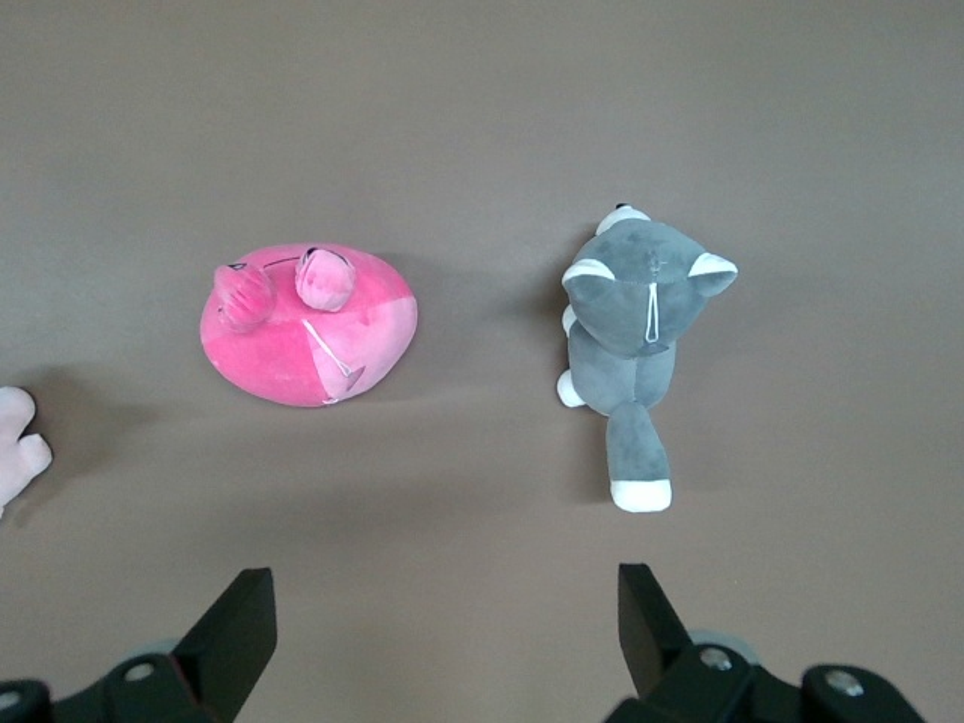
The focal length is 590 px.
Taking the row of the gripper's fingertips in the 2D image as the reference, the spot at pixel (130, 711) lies below it.
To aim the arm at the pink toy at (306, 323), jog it 12.6 centimetres to the left and 5.7 centimetres up.
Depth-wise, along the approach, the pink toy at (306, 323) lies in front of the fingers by 30.0 centimetres.
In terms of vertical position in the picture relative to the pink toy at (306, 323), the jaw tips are further down.
